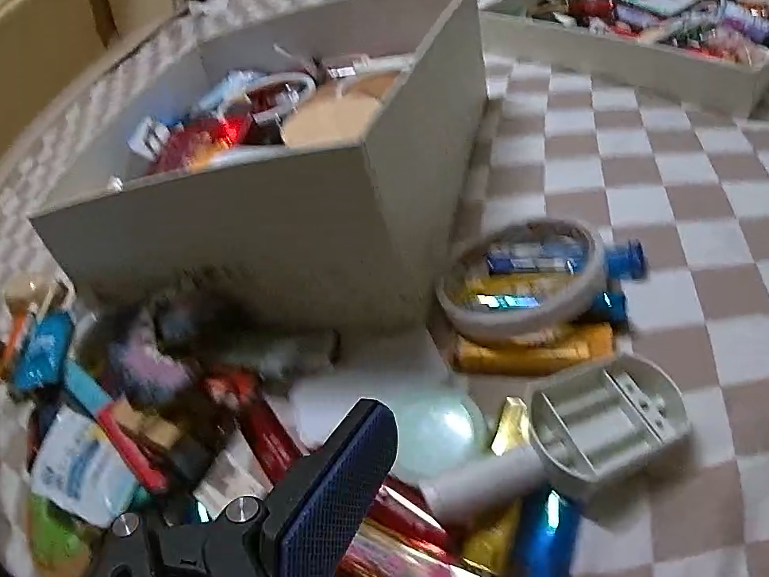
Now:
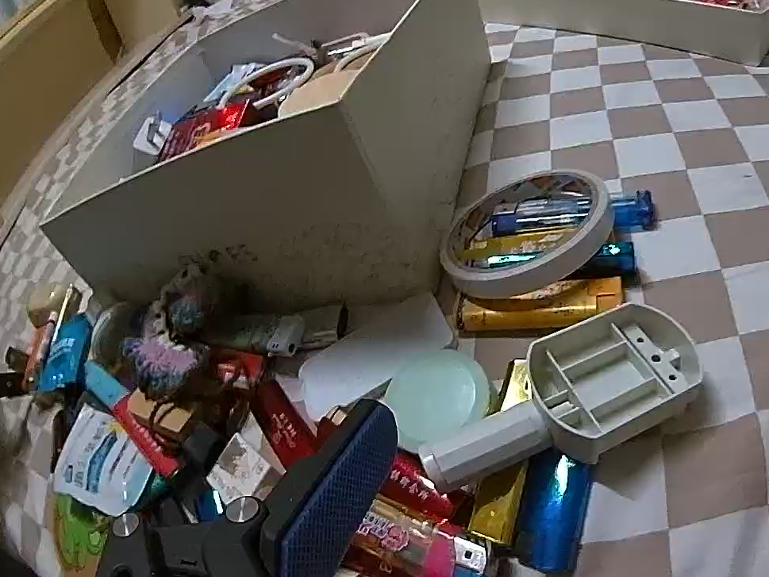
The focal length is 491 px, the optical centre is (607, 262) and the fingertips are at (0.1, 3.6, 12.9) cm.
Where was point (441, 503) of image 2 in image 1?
[438, 534]
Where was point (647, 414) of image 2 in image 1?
[637, 458]
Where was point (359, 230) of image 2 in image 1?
[359, 261]
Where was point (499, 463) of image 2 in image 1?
[495, 498]
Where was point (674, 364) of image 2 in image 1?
[661, 412]
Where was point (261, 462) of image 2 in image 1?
[252, 482]
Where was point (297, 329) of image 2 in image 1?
[290, 353]
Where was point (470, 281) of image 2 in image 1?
[467, 321]
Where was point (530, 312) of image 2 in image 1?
[524, 354]
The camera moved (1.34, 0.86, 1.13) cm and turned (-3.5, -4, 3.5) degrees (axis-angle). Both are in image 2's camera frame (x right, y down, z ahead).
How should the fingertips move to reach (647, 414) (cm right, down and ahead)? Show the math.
Same point in image 1: (637, 458)
Lens distortion: small
With the camera's turn undone = (637, 458) rotated by (3.5, 4, -3.5) degrees = (681, 422)
Disparity in x = 681 − 647 = 34 px
Pixels from centre = 681 − 607 = 74 px
Depth = (focal length × move right − pixels from centre × move ahead) / disparity = (491 × 1.34 − 74 × 1.13) / 34 = (657.94 − 83.62) / 34 = 574.32 / 34 = 16.9 cm
Right of the camera ≈ 1.5 cm
Down from the camera ≈ 5.4 cm
Offset = (right, down, depth) − fingertips = (1.5, 5.4, 16.9) − (0.1, 3.6, 12.9) = (1.4, 1.8, 4.0) cm
Would the fingertips close on that exact spot? no
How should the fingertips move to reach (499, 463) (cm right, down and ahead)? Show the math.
Same point in image 1: (495, 498)
Lens distortion: large, but it mostly cancels out here
With the camera's turn undone = (495, 498) rotated by (3.5, 4, -3.5) degrees = (546, 465)
Disparity in x = 546 − 499 = 47 px
Pixels from centre = 546 − 607 = -61 px
Depth = (focal length × move right − pixels from centre × move ahead) / disparity = (491 × 1.34 − (-61) × 1.13) / 47 = (657.94 − (-68.93)) / 47 = 726.87 / 47 = 15.5 cm
Right of the camera ≈ -3.7 cm
Down from the camera ≈ 6.9 cm
Offset = (right, down, depth) − fingertips = (-3.7, 6.9, 15.5) − (0.1, 3.6, 12.9) = (-3.8, 3.3, 2.6) cm
Would the fingertips close on that exact spot? no
